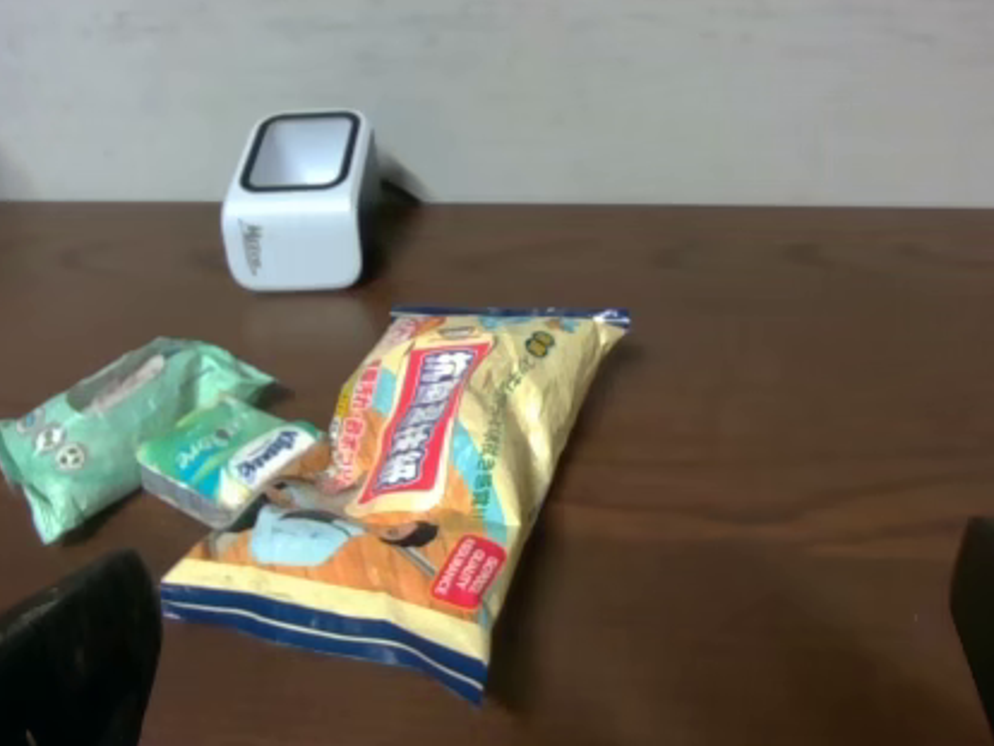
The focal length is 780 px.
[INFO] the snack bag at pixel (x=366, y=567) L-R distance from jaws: 5.7 centimetres left
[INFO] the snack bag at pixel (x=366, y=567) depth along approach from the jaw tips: 12.6 centimetres
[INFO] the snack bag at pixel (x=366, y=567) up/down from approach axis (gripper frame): 10.7 centimetres down
